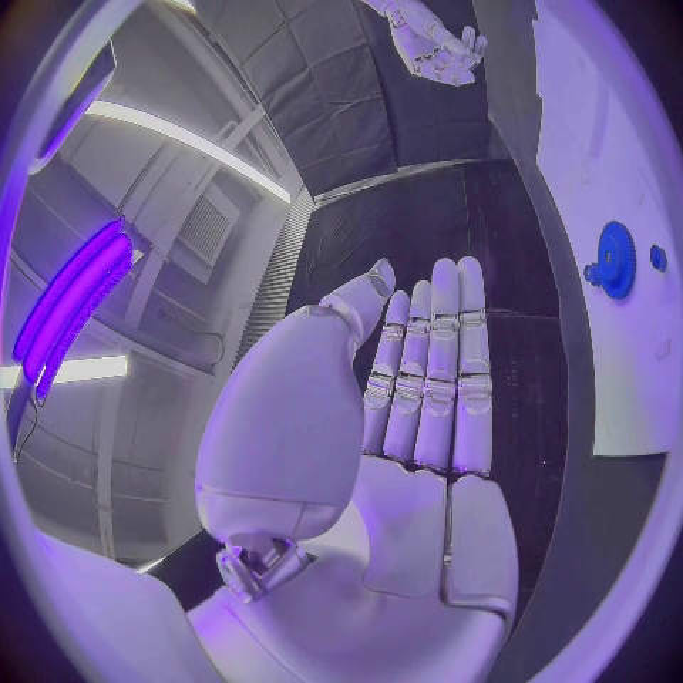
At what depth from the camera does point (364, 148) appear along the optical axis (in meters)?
0.849

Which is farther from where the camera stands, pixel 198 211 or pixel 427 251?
pixel 198 211

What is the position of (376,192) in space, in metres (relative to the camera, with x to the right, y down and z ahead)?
(0.197, -0.746, 1.051)

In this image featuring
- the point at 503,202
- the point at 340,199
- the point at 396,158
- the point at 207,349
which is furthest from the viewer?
the point at 207,349

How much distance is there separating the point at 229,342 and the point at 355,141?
1677mm

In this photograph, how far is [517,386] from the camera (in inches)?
21.10

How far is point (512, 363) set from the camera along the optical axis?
566mm

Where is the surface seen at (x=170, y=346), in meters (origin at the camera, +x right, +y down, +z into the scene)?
(-1.541, 0.021, 1.301)

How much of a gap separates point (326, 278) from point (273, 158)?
2097mm

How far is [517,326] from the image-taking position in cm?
58.0

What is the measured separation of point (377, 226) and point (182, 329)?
69.96 inches

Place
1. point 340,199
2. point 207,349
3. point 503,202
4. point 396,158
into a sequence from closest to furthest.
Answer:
point 503,202
point 396,158
point 340,199
point 207,349

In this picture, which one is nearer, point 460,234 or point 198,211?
point 460,234

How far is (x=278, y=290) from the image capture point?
136.1cm

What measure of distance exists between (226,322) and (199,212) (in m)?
0.927

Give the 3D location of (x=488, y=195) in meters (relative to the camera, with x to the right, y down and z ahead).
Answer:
(0.710, -0.583, 0.688)

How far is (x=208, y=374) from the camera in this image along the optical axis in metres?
1.522

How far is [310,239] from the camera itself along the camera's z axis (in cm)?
128.3

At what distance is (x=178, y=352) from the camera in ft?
4.503

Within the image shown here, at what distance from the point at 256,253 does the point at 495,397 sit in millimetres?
2136

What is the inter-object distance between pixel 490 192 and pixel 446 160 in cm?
29.0

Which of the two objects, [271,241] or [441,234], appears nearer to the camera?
[441,234]

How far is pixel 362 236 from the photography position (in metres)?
1.026
